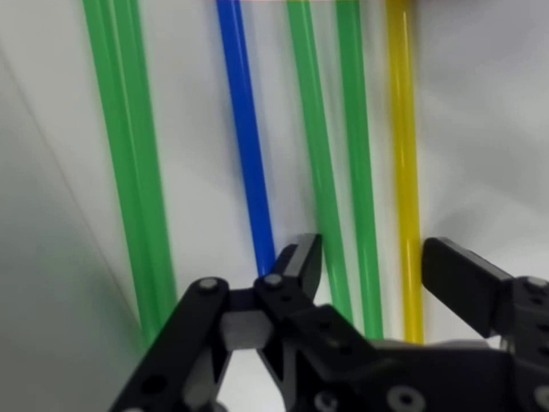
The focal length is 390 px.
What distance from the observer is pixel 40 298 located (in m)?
0.13

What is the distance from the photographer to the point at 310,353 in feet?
0.28

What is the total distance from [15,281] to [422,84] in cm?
15.0

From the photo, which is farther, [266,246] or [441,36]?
[266,246]

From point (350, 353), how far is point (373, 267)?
0.267ft

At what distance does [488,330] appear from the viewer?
125mm

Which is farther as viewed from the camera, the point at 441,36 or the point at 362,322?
the point at 362,322

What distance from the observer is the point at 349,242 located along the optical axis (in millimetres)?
160

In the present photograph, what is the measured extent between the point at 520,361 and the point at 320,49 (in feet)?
0.37

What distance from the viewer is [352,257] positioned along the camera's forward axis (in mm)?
162

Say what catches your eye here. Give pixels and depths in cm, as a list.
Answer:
- blue stick (249, 142): 15.0 cm
- yellow stick (405, 142): 14.6 cm

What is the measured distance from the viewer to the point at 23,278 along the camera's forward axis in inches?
5.06

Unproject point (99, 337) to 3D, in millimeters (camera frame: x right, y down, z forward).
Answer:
(-66, 50, 153)

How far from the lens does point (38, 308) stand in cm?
13.0

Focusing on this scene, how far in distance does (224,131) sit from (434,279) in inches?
3.97

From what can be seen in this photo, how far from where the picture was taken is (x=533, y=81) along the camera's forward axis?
0.14 metres

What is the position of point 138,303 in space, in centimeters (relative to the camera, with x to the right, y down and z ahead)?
(-5.9, 4.2, 17.4)
